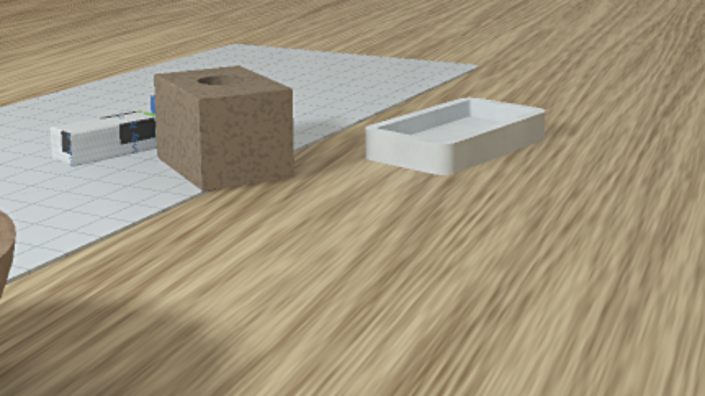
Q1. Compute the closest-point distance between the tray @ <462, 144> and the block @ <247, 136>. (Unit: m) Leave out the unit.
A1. 0.053

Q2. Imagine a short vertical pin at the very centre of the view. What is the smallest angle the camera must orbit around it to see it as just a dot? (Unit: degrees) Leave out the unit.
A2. 72

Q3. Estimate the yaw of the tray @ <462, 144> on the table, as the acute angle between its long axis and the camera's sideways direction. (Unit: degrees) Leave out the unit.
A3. 50

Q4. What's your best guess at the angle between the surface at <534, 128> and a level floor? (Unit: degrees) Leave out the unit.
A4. 90

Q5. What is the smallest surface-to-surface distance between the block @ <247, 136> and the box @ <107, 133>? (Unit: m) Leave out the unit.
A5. 0.016

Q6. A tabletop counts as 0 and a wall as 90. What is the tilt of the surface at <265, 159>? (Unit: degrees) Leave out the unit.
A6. 90

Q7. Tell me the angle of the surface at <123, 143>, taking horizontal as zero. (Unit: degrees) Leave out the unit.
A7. 90

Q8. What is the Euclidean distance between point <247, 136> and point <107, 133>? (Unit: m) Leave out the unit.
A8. 0.097

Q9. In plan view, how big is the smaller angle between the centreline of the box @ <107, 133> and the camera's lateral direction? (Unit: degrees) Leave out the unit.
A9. 43

